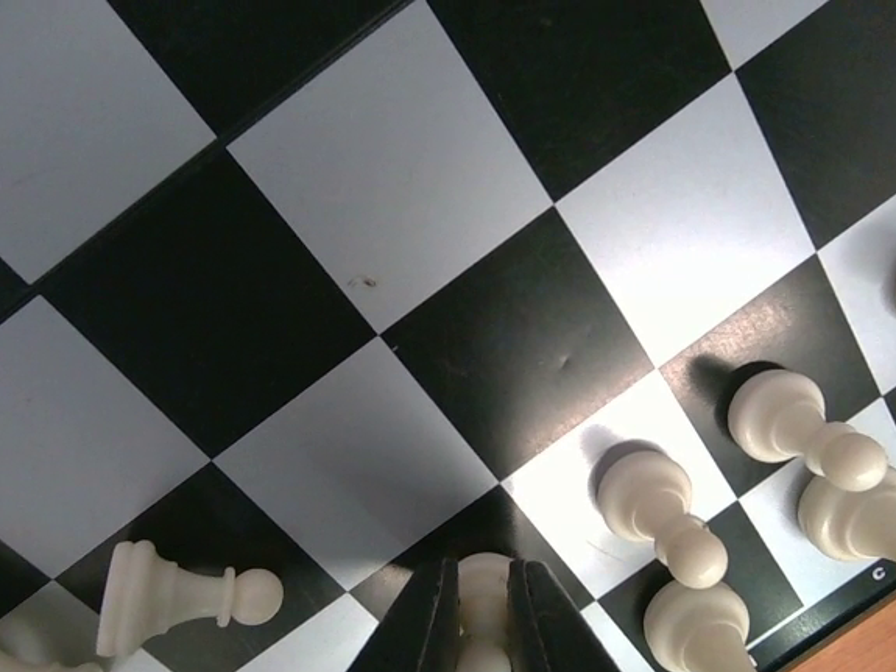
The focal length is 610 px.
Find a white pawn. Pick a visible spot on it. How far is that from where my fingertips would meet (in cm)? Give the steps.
Where the fingertips would meet: at (485, 596), depth ≈ 9.5 cm
White pawn: at (151, 596), depth ≈ 8.4 cm
Ahead = object depth − fingertip depth = 8.4 − 9.5 = -1.1 cm
Right of the fingertips ≈ -4.6 cm
Down from the fingertips ≈ -0.4 cm
Distance = √(ahead² + right² + down²) = √((-1.1)² + (-4.6)² + (-0.4)²) = 4.7 cm
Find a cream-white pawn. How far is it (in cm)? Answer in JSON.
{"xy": [778, 424], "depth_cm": 9.8}
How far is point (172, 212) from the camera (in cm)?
7.9
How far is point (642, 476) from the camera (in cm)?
9.9
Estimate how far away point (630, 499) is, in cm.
9.8
